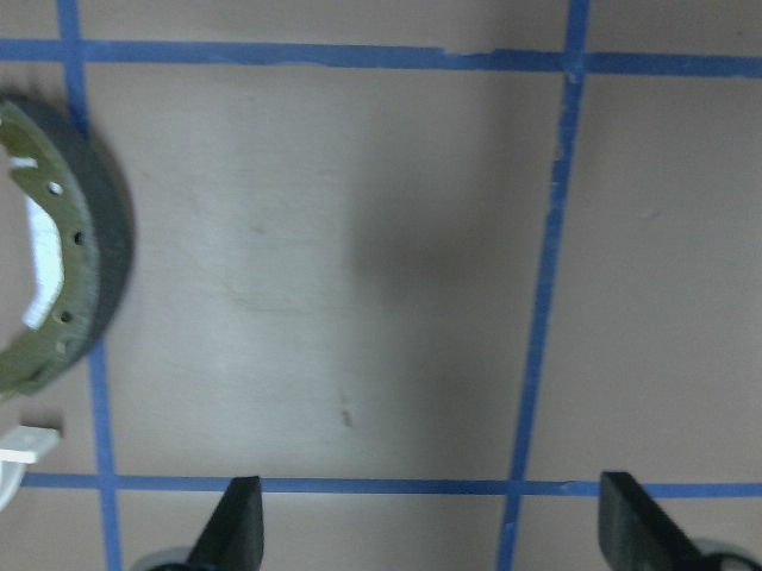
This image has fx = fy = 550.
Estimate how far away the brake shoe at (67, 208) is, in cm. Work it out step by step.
True span ≈ 12.5 cm
Edges: (67, 119), (67, 370)
Span in pixels = 370 − 119 = 251 px
Depth = focal length × true span / span in pixels = 550 × 12.5 / 251 = 27.4 cm
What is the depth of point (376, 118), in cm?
27.4
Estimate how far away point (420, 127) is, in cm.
27.5
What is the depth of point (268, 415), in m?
0.317
